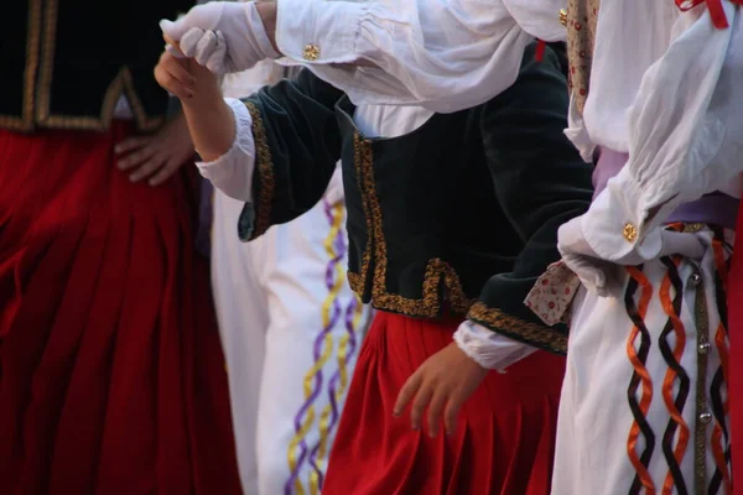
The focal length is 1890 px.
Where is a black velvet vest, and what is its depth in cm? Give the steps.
Position in the image: (424, 214)
Edge pixels: (347, 98), (438, 313)
Span in pixels = √((438 - 347)² + (313 - 98)²) = 233 px
Physical span ≈ 26.8 cm
Depth = focal length · physical span / span in pixels = 1890 · 26.8 / 233 = 217.4 cm
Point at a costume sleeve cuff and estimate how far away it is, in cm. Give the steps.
Position in the image: (234, 159)
Edge pixels: (229, 196), (243, 103)
Span in pixels = √((243 - 229)² + (196 - 103)²) = 94 px
Physical span ≈ 11.1 cm
Depth = focal length · physical span / span in pixels = 1890 · 11.1 / 94 = 223.2 cm
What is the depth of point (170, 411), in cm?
285.3
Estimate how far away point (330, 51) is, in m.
1.984
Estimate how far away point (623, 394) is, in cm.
175.1
